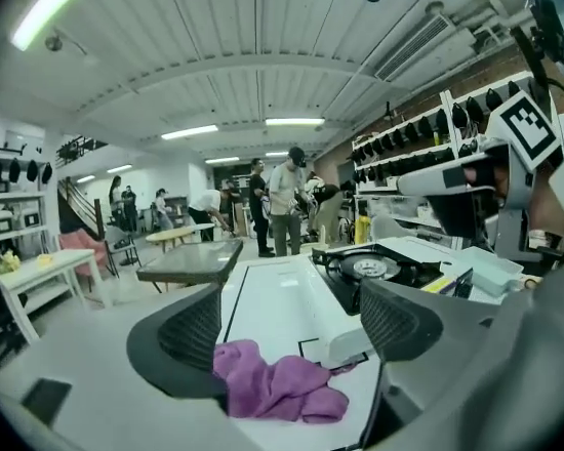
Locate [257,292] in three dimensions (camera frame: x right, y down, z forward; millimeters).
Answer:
(-64, 179, 399)

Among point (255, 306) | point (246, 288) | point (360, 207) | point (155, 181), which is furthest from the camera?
point (155, 181)

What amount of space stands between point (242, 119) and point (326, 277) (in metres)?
4.019

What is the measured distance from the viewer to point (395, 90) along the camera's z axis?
72.72 inches

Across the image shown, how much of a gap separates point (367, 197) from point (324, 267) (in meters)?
2.658

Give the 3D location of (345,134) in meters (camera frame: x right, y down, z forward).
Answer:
(1.849, -2.660, 3.865)

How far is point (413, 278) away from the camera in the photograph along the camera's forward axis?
22.4cm

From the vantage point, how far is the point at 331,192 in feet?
8.193

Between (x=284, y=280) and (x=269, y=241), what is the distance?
3.139 metres

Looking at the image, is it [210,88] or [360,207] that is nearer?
[360,207]

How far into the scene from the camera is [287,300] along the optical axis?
35.8 centimetres

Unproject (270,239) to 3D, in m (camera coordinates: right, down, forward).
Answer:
(-0.287, 0.338, 3.769)

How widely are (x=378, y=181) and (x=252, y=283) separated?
104.26 inches

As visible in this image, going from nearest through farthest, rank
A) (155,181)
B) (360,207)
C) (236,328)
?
(236,328) < (360,207) < (155,181)

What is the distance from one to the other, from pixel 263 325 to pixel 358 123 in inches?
177.67

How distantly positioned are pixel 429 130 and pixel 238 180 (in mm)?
5118

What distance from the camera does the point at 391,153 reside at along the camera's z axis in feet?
6.357

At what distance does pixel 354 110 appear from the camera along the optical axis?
2.907m

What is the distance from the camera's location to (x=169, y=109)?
84.59 inches

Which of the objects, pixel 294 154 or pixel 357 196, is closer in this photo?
pixel 294 154

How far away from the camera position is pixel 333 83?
6.429ft

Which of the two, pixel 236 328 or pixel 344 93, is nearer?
pixel 236 328

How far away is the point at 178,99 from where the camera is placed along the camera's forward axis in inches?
77.36
